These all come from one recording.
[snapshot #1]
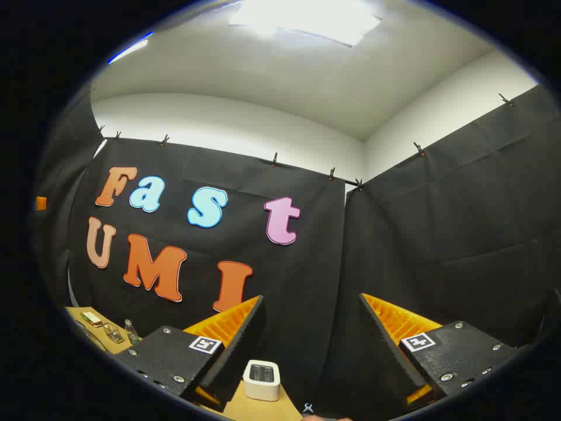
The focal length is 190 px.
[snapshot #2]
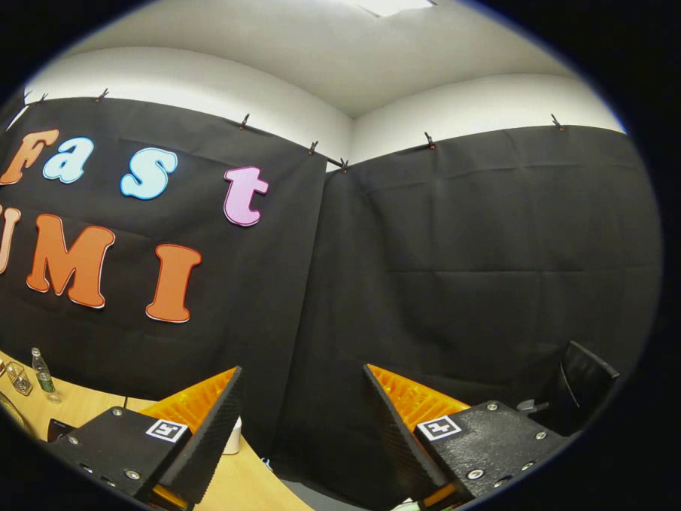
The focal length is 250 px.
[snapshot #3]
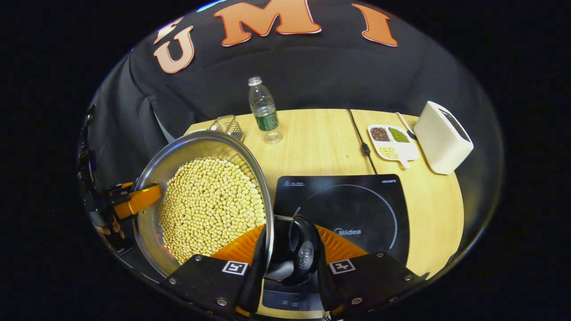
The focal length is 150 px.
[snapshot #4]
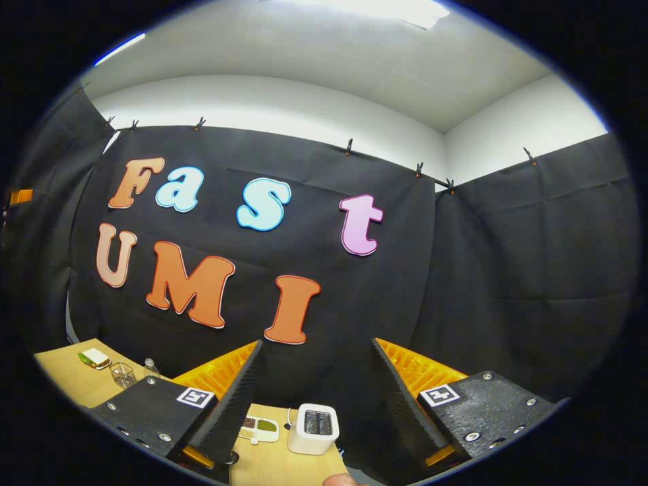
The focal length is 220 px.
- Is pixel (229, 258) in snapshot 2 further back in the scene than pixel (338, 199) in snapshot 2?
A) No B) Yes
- A
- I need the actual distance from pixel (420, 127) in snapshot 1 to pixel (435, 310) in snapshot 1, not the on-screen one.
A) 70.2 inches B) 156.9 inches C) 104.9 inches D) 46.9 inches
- A
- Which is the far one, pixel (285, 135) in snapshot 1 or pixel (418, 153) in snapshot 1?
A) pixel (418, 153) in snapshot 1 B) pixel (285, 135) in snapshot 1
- B
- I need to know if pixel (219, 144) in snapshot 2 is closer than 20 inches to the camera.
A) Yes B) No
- B
